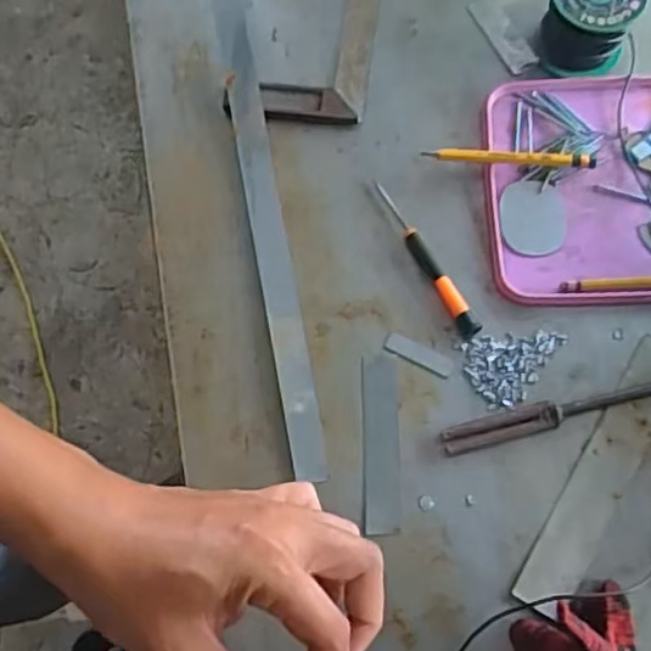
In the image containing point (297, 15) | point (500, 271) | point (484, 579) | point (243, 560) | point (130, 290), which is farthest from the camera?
point (130, 290)

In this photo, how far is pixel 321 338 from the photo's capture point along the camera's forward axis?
572 mm

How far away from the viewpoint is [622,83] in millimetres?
609

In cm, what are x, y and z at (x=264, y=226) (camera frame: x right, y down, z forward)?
(-4.8, -7.8, 60.2)

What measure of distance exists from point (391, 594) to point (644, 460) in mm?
203

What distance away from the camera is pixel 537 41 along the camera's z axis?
0.625 m

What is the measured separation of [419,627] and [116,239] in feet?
3.577

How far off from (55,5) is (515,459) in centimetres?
146.4

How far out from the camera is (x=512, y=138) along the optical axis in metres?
0.618

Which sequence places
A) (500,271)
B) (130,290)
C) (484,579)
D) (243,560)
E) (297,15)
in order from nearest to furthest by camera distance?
(243,560) → (484,579) → (500,271) → (297,15) → (130,290)

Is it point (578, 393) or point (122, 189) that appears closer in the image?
point (578, 393)

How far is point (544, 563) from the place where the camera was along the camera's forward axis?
0.517m

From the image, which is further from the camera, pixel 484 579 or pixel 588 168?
pixel 588 168

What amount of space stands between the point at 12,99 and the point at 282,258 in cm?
117.8

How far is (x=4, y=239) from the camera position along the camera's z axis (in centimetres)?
145.0

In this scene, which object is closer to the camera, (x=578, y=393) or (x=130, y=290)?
(x=578, y=393)

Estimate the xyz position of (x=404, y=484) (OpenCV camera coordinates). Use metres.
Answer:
(0.057, 0.115, 0.539)

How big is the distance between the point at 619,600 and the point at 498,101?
388 millimetres

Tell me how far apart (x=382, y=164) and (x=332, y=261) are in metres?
0.092

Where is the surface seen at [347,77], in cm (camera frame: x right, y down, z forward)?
(1.8, -20.4, 63.0)

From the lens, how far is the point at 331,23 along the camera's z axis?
644 mm

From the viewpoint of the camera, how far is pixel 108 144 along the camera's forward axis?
58.37 inches

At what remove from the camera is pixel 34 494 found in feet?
1.022
